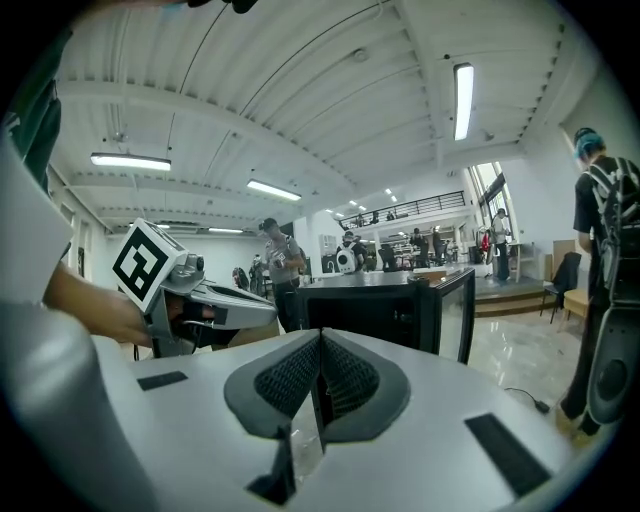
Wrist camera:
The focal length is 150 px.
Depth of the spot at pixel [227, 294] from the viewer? 7.2 inches.
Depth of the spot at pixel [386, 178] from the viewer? 118.5 inches.
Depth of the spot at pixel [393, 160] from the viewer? 97.3 inches.
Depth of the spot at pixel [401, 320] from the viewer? 15.4 inches.
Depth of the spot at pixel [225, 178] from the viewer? 94.3 inches.
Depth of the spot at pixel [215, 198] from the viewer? 117.4 inches.
